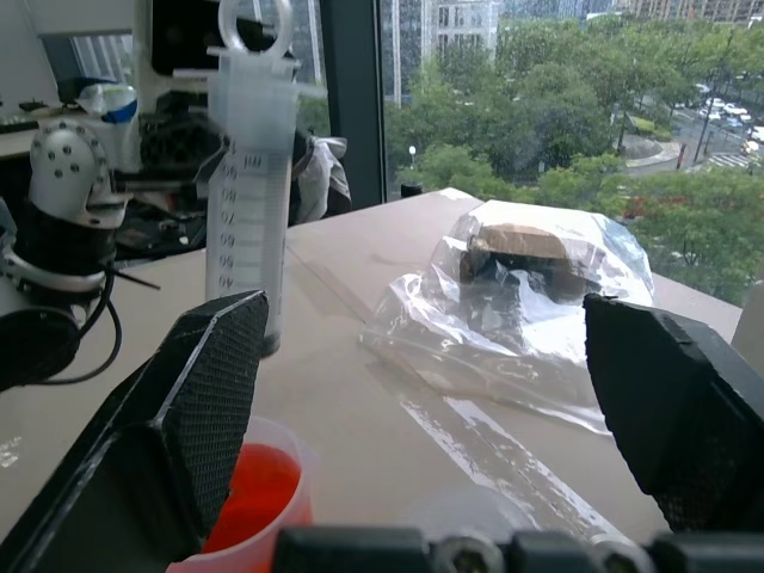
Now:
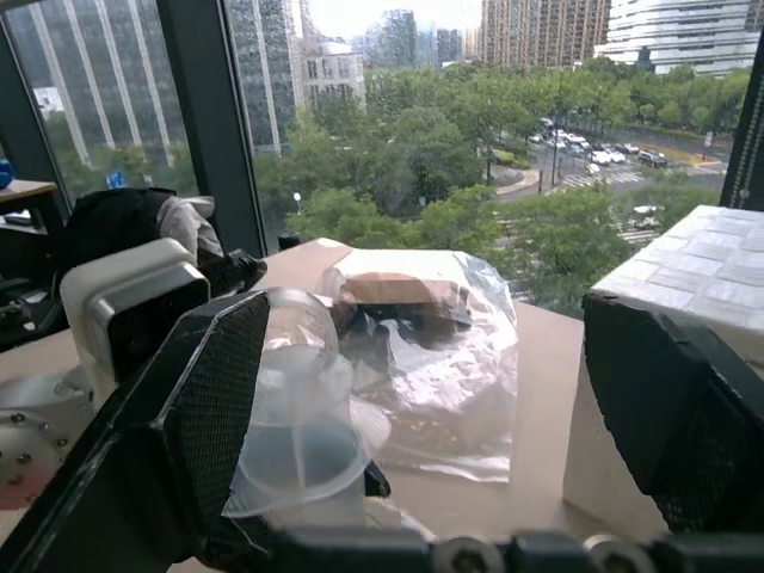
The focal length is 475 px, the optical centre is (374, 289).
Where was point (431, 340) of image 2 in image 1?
[561, 295]
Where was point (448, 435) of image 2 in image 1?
[569, 385]
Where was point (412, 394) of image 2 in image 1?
[538, 342]
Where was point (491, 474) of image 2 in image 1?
hidden
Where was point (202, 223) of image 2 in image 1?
[335, 164]
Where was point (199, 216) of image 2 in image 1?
[333, 156]
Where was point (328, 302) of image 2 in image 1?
[463, 246]
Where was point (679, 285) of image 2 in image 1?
out of view
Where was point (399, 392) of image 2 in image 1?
[525, 338]
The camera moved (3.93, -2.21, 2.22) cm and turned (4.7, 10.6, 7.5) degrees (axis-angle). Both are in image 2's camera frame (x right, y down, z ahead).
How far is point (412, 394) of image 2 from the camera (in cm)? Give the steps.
Match in image 1: (538, 342)
Lens distortion: small
Corrected for the turn = (538, 342) rotated by (-4.7, -10.6, -7.5) degrees = (454, 363)
Parallax in x = 454 − 412 = 42 px
Pixels from centre = 454 − 374 = 80 px
Depth = (focal length × move right − pixels from centre × move ahead) ÷ parallax = (475 × 3.93 − 80 × 2.22) ÷ 42 = (1866.75 − 177.6) ÷ 42 = 1689.15 ÷ 42 = 40.2 cm
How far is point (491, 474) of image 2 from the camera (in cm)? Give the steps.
Match in image 1: hidden, so can't triangulate
Estimated depth ≈ 34.0 cm
